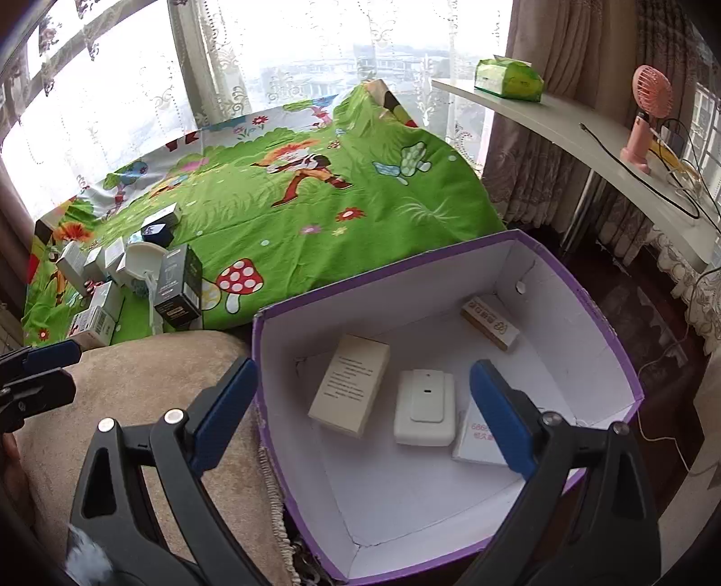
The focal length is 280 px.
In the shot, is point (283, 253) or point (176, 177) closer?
point (283, 253)

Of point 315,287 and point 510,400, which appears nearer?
point 510,400

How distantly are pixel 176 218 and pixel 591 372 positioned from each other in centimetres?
59.0

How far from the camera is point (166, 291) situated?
0.22 m

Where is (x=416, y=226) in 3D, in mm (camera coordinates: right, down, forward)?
(56, -58, 294)

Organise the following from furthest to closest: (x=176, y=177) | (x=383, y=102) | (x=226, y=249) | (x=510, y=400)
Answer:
(x=176, y=177)
(x=383, y=102)
(x=226, y=249)
(x=510, y=400)

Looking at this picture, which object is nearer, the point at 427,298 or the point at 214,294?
the point at 214,294

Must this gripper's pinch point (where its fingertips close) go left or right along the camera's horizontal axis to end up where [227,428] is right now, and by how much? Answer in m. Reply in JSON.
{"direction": "left", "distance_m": 0.048}

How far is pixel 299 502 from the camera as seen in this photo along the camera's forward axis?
0.468 ft

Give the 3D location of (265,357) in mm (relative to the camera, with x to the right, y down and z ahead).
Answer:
(-87, 67, 225)

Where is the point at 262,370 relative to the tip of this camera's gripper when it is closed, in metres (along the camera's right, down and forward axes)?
(-0.084, 0.037, 0.079)

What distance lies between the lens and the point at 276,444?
0.558 feet

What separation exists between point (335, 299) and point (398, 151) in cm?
27.0

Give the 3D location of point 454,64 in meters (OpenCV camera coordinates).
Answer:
(0.253, -0.612, 0.580)

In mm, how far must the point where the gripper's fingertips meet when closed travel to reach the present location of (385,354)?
143

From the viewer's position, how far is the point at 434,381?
0.27 meters

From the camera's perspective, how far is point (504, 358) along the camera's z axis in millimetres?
298

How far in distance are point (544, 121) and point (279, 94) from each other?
25.20 inches

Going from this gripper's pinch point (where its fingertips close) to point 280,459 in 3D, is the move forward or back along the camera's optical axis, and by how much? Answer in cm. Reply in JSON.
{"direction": "forward", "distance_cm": 3.3}

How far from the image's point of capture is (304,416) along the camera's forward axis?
0.26 meters

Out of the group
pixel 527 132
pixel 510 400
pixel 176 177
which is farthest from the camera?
pixel 527 132

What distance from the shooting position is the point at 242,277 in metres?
0.28

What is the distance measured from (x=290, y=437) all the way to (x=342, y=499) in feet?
0.31

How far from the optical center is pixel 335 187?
37.4cm

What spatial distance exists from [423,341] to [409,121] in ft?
1.07

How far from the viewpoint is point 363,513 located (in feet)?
0.66

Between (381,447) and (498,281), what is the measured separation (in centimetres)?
25.5
